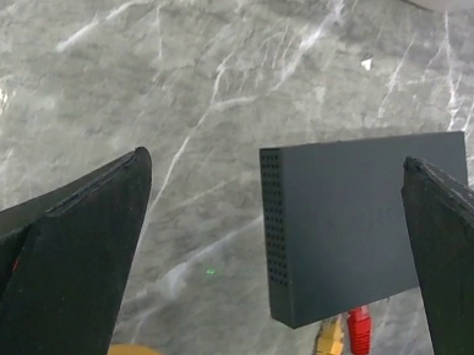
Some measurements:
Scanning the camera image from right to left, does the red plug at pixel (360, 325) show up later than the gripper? No.
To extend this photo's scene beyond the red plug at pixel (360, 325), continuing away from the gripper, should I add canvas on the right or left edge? Right.
